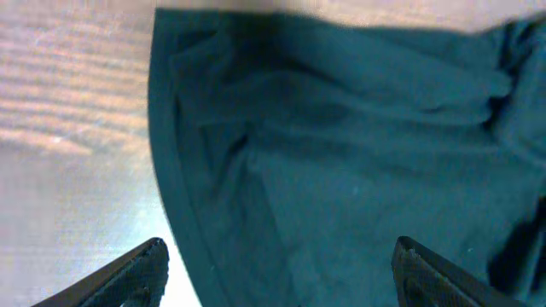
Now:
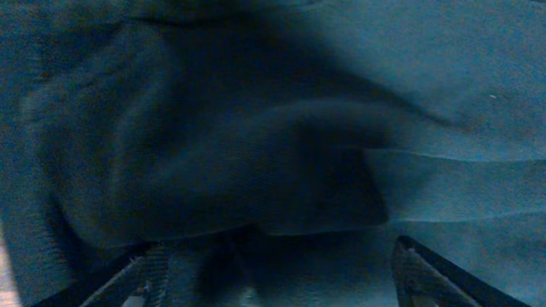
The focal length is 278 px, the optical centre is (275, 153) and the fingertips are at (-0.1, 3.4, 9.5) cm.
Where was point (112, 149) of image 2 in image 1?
[207, 78]
